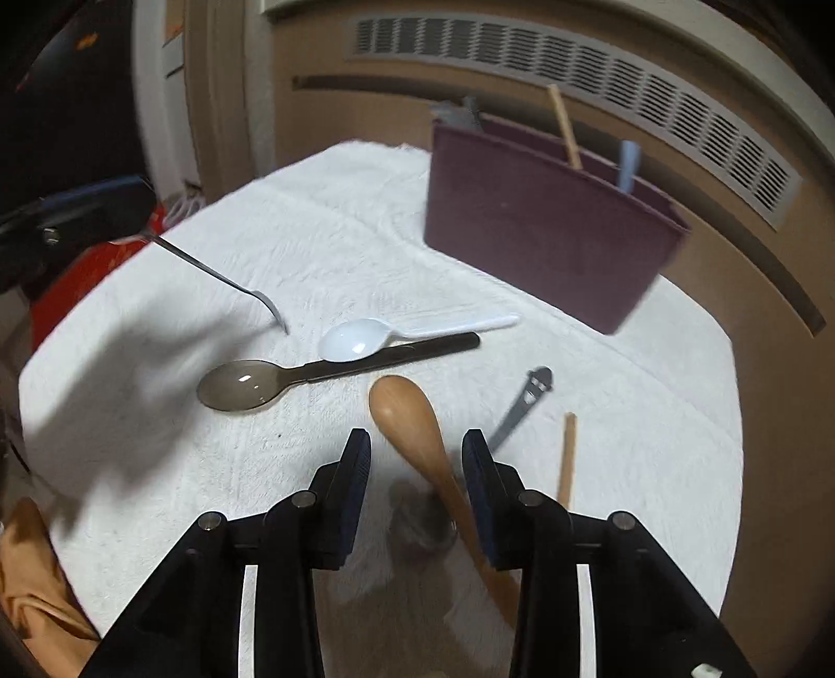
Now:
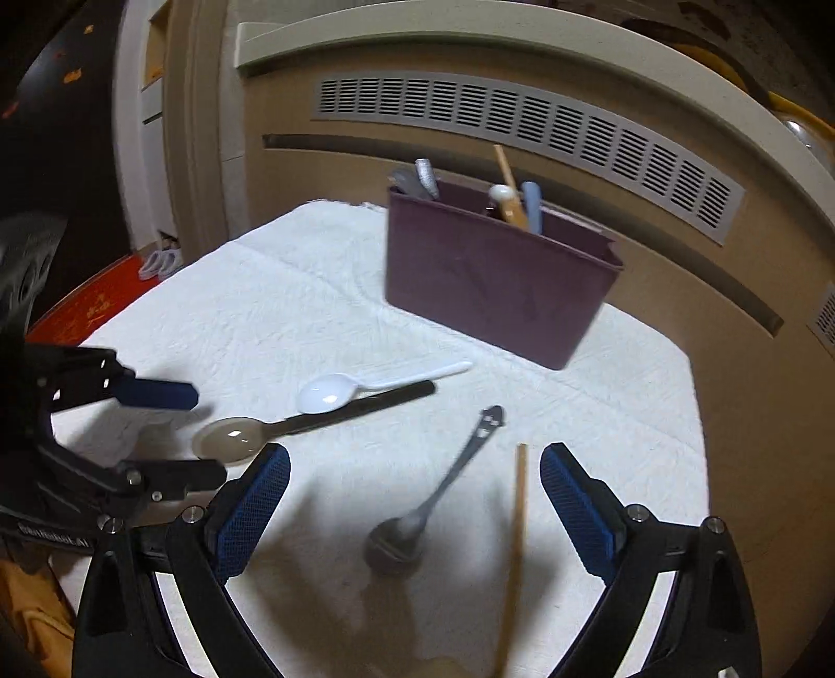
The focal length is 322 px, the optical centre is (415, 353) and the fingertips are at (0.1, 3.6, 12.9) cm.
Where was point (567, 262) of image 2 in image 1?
[631, 214]
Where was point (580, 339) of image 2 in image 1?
[635, 303]
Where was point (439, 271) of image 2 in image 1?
[487, 212]
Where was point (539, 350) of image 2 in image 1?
[591, 311]
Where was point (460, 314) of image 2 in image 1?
[507, 263]
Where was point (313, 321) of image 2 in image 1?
[343, 261]
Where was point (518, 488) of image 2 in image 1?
[564, 462]
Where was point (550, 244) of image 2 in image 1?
[614, 192]
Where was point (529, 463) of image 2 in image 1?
[577, 435]
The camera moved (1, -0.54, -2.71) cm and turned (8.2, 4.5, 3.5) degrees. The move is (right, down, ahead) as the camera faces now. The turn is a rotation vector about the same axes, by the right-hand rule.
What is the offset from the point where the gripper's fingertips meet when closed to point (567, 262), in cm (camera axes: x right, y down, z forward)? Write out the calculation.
In image 1: (631, 214)
Lens distortion: too large to triangulate
Depth ≈ 19.6 cm
Right of the camera ≈ 10.3 cm
Down from the camera ≈ -6.2 cm
From the fingertips = (right, down, depth) − fingertips = (10.3, -6.2, 19.6) − (0.1, 3.6, 12.9) = (10.2, -9.8, 6.7) cm
Between the fingers? no
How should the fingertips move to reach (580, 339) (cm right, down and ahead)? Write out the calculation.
In image 1: (635, 303)
Lens distortion: too large to triangulate
Depth ≈ 23.4 cm
Right of the camera ≈ 13.2 cm
Down from the camera ≈ -1.1 cm
From the fingertips = (right, down, depth) − fingertips = (13.2, -1.1, 23.4) − (0.1, 3.6, 12.9) = (13.1, -4.7, 10.5) cm
Between the fingers? no
